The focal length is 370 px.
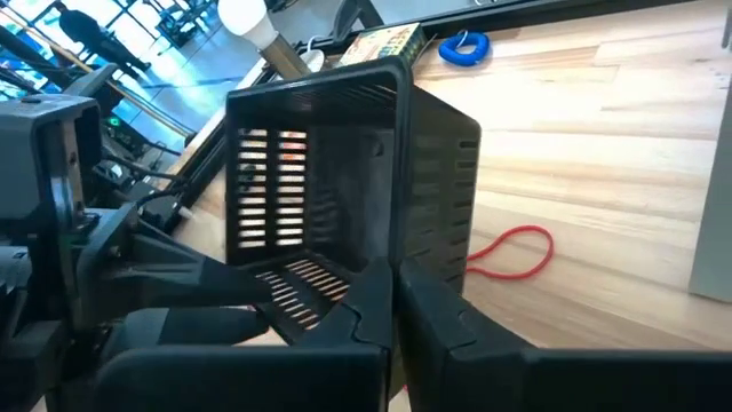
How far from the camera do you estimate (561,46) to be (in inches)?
12.26

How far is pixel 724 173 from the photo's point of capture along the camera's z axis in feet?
0.632

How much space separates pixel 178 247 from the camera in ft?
0.598

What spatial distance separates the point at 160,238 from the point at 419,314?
15.6cm

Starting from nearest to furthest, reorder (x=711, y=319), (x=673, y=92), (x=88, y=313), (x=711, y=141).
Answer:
(x=88, y=313) → (x=711, y=319) → (x=711, y=141) → (x=673, y=92)

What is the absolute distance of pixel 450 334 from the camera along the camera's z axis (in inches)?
2.46

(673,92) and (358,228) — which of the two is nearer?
(358,228)

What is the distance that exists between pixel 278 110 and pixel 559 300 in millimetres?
190

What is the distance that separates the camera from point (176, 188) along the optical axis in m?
0.541

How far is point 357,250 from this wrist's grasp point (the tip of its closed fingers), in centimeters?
10.4

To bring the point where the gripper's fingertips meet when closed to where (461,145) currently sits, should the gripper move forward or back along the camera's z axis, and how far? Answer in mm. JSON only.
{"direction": "forward", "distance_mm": 39}

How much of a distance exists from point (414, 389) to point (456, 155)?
0.304 feet

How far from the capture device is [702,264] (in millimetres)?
175

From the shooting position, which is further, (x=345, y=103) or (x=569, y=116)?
(x=569, y=116)

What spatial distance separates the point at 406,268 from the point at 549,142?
0.712 feet

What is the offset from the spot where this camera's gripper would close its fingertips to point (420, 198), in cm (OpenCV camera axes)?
(0.9, -2.2, 1.7)

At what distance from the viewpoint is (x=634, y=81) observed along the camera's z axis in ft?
0.831

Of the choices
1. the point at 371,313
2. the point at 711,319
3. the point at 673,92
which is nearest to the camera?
the point at 371,313

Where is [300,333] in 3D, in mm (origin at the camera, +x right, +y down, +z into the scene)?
(-28, 56, 164)

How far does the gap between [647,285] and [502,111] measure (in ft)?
0.564

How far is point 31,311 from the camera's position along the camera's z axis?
0.474 ft

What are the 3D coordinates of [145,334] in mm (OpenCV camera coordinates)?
(-106, 62, 180)

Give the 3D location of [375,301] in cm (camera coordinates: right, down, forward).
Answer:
(0.3, 1.9, 7.5)

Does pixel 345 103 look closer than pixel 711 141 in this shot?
Yes

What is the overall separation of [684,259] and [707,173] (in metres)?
0.054

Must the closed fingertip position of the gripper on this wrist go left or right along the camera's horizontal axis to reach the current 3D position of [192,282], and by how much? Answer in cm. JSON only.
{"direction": "left", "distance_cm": 8.6}

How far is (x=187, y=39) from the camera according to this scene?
4.655m
